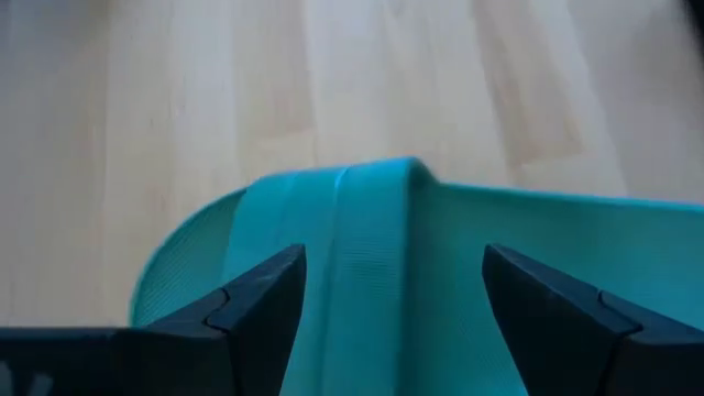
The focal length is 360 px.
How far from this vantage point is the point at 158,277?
6.42 inches

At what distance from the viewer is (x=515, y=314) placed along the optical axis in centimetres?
8.3

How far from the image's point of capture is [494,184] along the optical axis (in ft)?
0.544

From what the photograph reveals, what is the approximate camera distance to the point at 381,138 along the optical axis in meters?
0.183

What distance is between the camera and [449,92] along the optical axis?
18.0cm

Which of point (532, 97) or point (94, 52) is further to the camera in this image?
point (94, 52)

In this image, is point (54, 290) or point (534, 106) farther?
point (54, 290)

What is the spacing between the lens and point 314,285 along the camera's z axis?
0.119m

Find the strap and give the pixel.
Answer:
[347, 253]

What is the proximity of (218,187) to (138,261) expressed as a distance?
0.064m

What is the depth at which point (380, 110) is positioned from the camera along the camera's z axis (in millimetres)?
186

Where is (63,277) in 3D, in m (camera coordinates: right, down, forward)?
(-0.177, 0.046, 0.213)

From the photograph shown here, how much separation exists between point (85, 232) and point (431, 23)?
0.779 feet

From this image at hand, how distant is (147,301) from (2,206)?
16.6 centimetres

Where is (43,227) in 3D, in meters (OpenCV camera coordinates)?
(-0.199, 0.017, 0.224)

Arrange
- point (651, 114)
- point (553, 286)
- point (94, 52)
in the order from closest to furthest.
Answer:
point (553, 286), point (651, 114), point (94, 52)

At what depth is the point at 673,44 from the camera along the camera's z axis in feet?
0.532

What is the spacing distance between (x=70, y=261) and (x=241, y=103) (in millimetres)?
142
